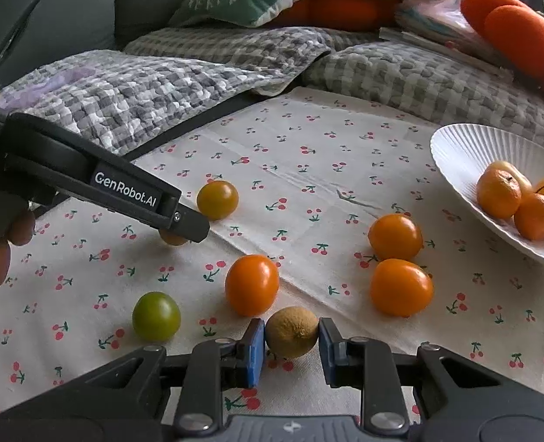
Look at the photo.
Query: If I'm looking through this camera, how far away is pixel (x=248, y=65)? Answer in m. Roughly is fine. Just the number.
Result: 0.44
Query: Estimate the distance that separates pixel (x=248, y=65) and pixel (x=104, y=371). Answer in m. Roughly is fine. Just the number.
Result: 0.46
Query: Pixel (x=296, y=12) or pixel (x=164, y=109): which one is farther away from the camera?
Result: pixel (x=296, y=12)
